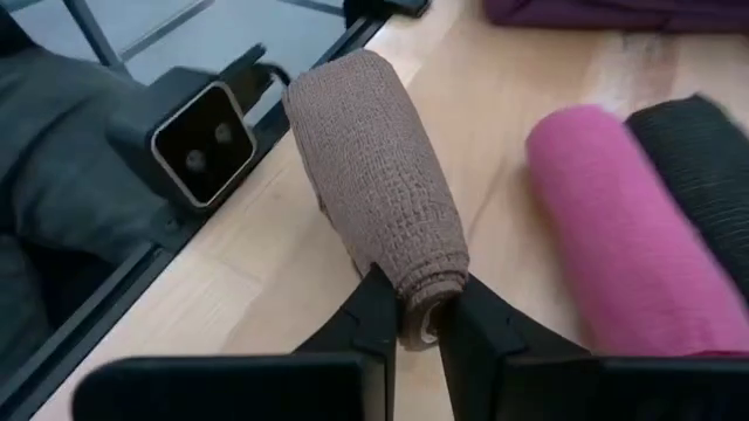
The tan bandage roll width? Around 35 millimeters
I'd like the distance from the camera to the tan bandage roll. Around 104 millimeters
